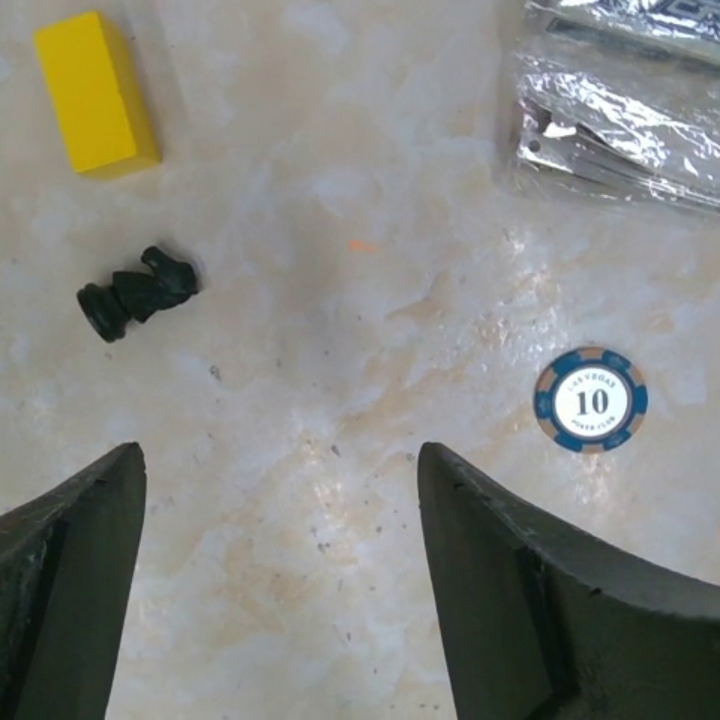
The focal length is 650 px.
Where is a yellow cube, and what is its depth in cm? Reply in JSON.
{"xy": [84, 56], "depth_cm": 21.9}
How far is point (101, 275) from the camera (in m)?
0.258
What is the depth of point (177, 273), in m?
0.244
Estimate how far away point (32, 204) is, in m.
0.256
